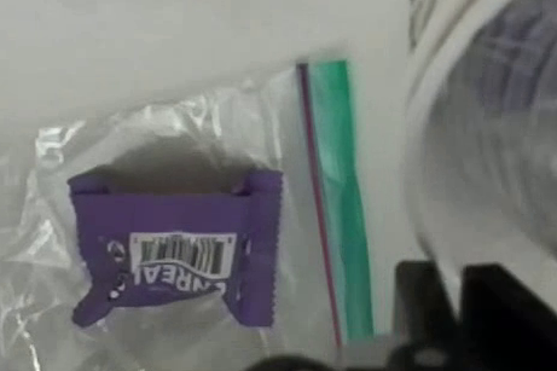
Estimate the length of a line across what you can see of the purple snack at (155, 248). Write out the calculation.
Real size: about 5.8 cm
Edges: (80, 248), (276, 248)
Size in pixels = 276 - 80 = 196 px
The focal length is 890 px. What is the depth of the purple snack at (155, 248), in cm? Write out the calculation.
Distance from the camera = focal length * real size / size in pixels = 890 * 5.8 / 196 = 26.3 cm
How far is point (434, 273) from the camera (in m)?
0.159
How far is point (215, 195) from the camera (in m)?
0.255
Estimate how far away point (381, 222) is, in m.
0.288
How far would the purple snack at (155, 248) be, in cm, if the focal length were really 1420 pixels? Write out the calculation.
Distance from the camera = focal length * real size / size in pixels = 1420 * 5.8 / 196 = 42.0 cm
